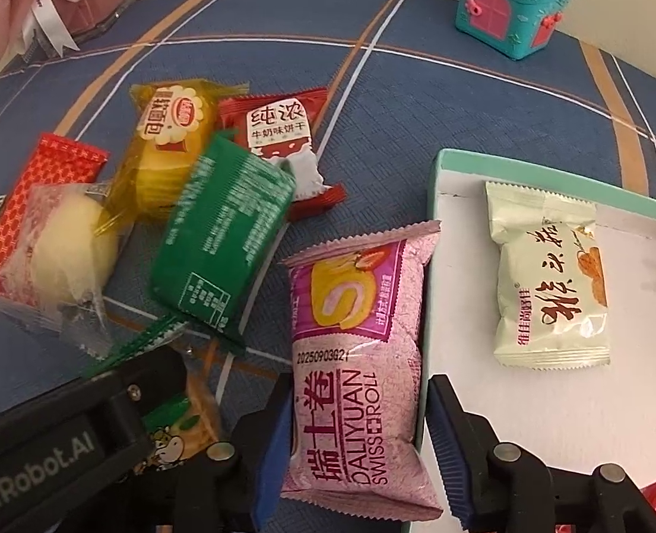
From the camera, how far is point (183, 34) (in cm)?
28.1

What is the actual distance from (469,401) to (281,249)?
0.360 ft

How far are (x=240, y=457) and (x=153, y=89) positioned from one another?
188mm

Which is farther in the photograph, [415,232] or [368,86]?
[368,86]

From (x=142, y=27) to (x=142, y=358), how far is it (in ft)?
1.284

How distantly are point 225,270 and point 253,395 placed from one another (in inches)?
2.12

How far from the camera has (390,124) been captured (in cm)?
20.2

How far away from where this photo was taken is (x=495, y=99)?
21.2 cm

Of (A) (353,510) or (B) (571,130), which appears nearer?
(A) (353,510)

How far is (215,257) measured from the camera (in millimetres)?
137

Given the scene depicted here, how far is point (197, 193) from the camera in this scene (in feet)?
0.441

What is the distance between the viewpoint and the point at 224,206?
0.442 ft

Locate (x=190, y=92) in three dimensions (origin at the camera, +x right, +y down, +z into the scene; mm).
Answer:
(-73, -91, 166)

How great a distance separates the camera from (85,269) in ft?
0.472

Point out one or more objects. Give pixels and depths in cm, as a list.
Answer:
- tray (649,304): 14.5 cm

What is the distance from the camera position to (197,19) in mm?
295

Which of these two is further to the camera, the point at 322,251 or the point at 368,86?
the point at 368,86

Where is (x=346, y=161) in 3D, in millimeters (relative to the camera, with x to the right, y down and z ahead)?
(10, -57, 192)
